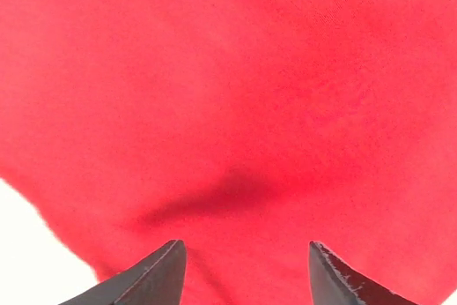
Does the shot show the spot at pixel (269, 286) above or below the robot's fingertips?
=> Below.
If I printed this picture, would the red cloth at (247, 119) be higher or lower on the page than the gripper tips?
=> Higher.
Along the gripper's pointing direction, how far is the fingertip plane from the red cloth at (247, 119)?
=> 0.076m.
